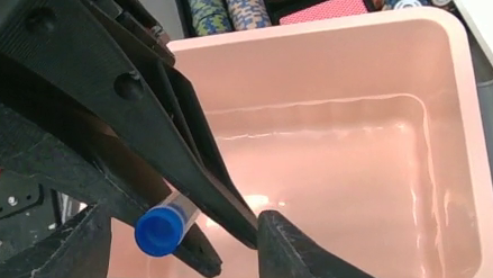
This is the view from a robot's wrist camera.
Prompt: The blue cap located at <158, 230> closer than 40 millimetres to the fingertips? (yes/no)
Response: Yes

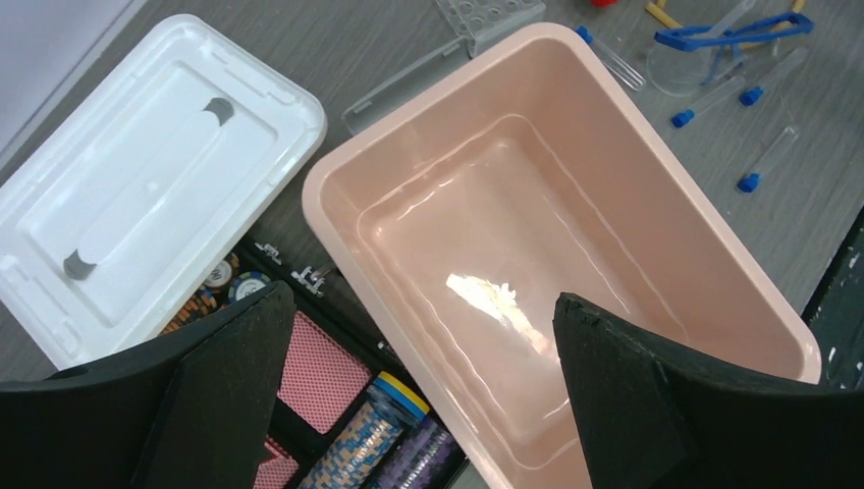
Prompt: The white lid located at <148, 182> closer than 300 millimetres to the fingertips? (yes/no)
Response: No

